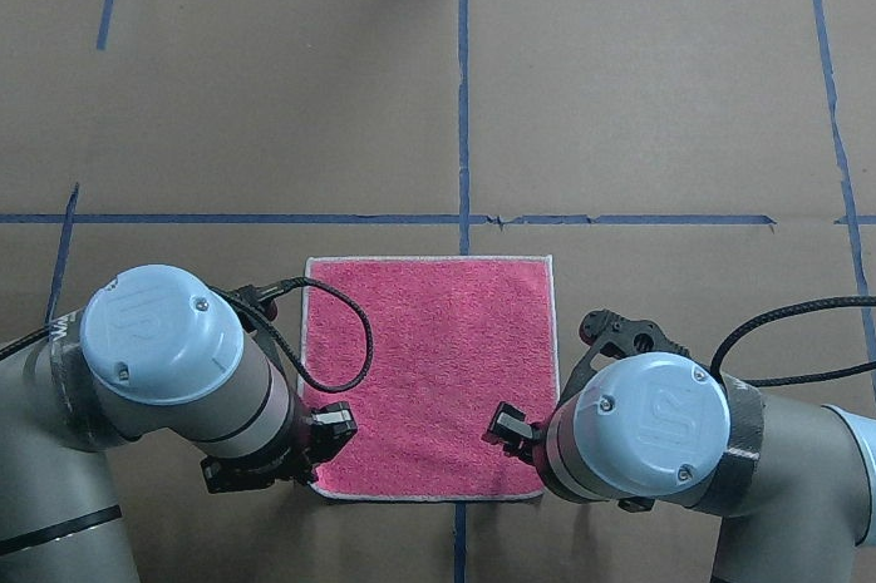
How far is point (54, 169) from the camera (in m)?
0.91
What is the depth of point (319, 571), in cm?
77.1
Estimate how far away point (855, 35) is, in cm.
98.0
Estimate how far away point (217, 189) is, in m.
0.90
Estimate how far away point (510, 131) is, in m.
0.94
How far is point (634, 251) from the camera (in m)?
0.89
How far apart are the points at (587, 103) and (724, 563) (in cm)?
57.7
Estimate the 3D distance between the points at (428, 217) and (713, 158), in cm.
30.8
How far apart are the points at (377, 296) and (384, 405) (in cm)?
11.1
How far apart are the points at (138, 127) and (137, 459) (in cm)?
36.0
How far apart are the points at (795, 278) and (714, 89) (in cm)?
23.1
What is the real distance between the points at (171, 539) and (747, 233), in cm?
62.7
